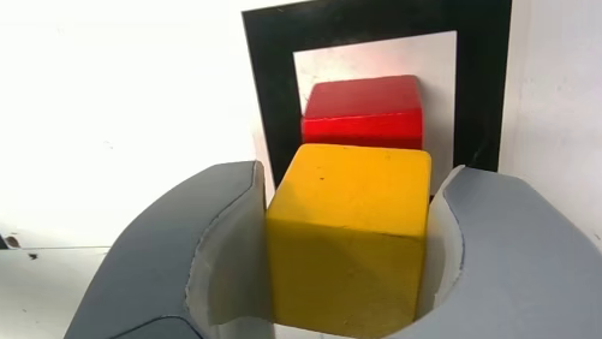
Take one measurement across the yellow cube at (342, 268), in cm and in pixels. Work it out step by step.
True size: about 5.4 cm
Endpoints: (337, 334), (352, 147)
Size in pixels = sqrt((352 - 337)^2 + (334 - 147)^2) = 188 px
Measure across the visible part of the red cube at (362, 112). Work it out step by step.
True size: about 3.9 cm
Endpoints: (305, 112), (421, 112)
Size in pixels = 421 - 305 = 116 px
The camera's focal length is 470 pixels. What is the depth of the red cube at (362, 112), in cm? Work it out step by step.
Depth = focal length * true size / size in pixels = 470 * 3.9 / 116 = 15.8 cm
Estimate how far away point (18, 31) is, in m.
0.204
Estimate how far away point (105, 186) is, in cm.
24.1
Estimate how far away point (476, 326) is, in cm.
6.7
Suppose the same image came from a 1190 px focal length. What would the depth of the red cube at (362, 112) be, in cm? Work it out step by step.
Depth = focal length * true size / size in pixels = 1190 * 3.9 / 116 = 40.0 cm
